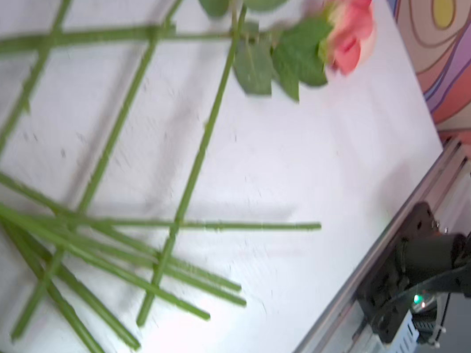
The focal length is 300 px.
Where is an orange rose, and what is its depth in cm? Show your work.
Pixel: (349, 44)
Edges: (333, 27), (376, 27)
Size in pixels = 376 - 333 = 43 px
Actual size ≈ 4.2 cm
Distance from the camera = focal length × actual size / size in pixels = 300 × 4.2 / 43 = 29.3 cm
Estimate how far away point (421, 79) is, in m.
0.529
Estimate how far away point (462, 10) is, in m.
0.451
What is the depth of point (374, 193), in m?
0.363
